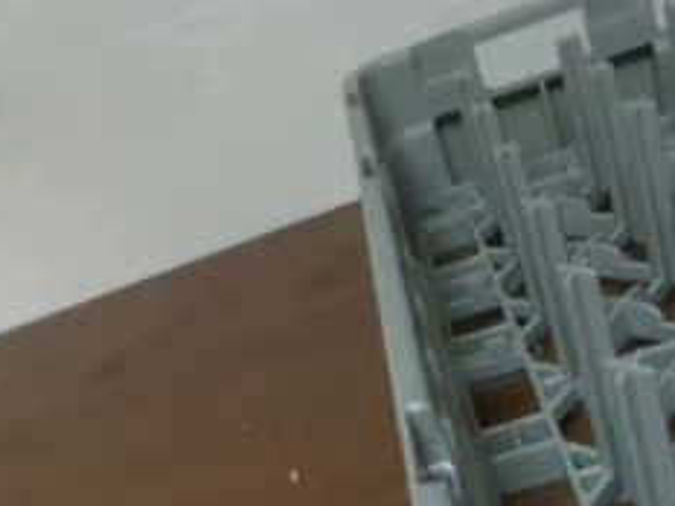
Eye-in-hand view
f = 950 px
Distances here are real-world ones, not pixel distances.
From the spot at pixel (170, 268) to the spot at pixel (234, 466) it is 9.2 in.
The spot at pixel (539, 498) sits 12.7 in from the camera.
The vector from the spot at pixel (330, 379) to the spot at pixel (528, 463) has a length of 5.4 in.
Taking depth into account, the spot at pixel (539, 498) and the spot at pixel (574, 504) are 0.5 in apart.
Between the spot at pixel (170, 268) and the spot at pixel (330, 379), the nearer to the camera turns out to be the spot at pixel (330, 379).
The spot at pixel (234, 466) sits 16.3 in from the camera.
